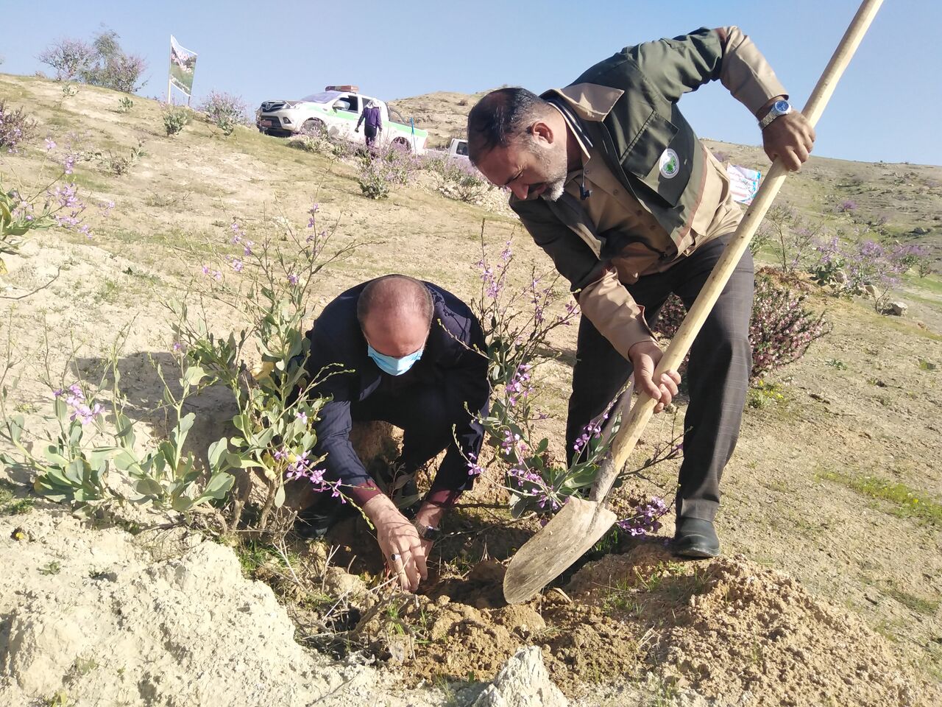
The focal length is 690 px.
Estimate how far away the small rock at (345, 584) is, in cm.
236.9
